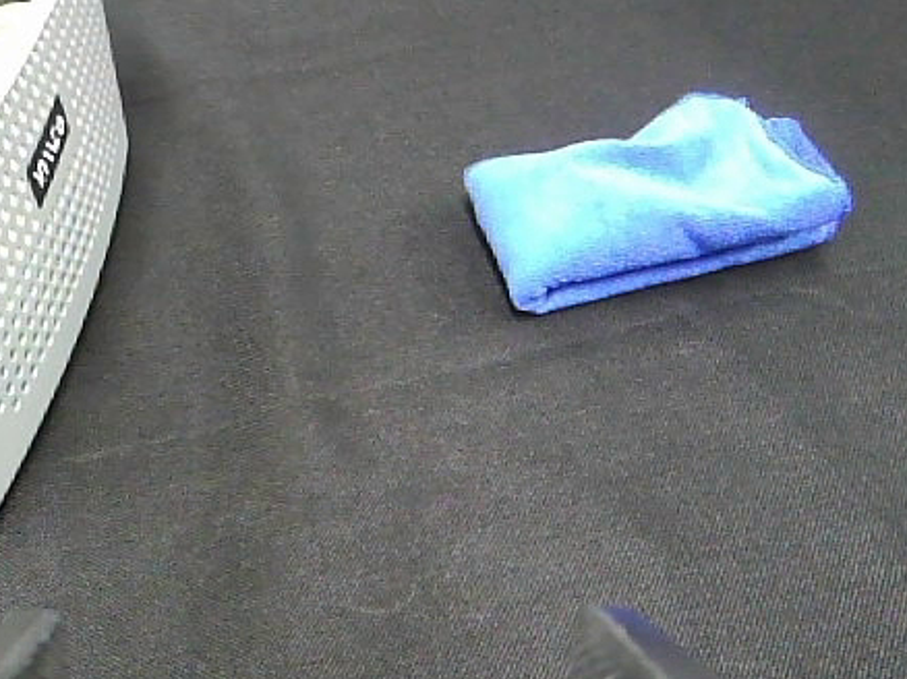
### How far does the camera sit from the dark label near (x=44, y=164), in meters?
0.456 meters.

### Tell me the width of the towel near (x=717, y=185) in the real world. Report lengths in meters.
0.080 meters.

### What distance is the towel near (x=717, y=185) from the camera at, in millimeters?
503 millimeters.

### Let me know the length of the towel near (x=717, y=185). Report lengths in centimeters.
17.0 centimeters.

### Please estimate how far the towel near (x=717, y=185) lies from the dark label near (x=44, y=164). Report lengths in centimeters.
32.0 centimeters.

